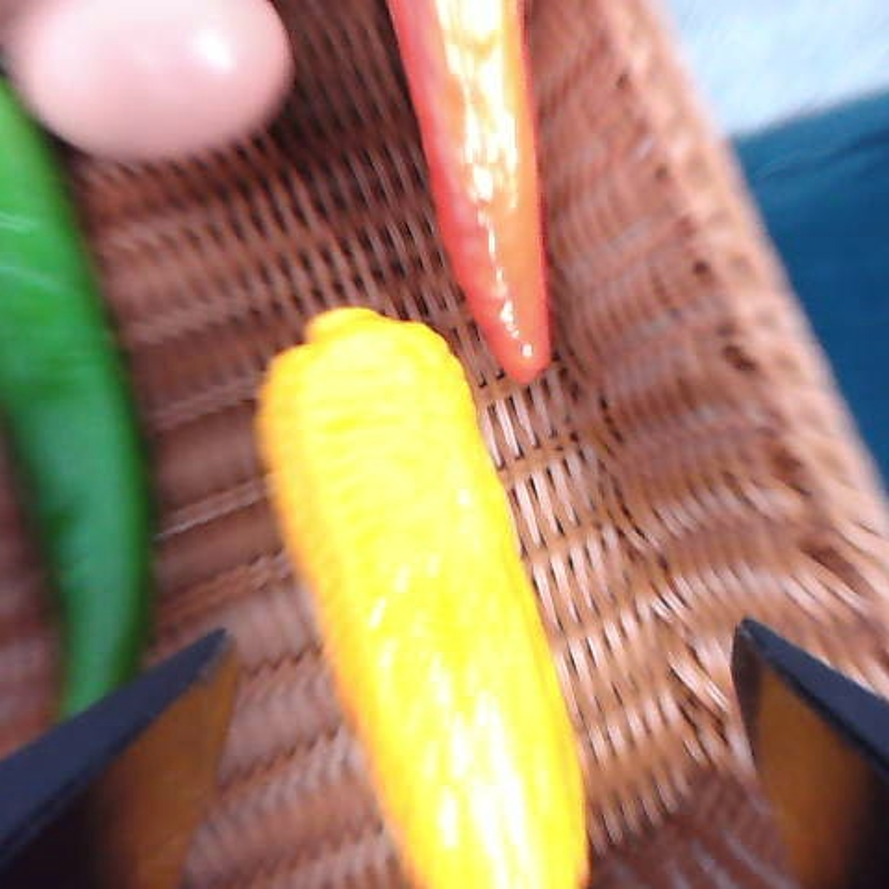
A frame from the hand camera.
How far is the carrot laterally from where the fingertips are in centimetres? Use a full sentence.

To line the gripper up with the carrot, it needs to move 0.4 centimeters left.

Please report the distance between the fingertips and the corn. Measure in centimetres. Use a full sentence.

The separation between the fingertips and the corn measures 4.3 centimeters.

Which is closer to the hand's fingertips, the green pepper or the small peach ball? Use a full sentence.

Of the two candidates, the green pepper and the small peach ball, the one nearest the TCP is the green pepper.

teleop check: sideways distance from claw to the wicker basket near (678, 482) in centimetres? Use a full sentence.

The lateral move that lines the hand up with the wicker basket is 4.4 centimeters right.

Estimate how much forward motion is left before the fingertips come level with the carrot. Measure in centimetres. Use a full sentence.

Looking down the gripper's axis, the fingertips are behind the carrot by 9.7 centimeters.

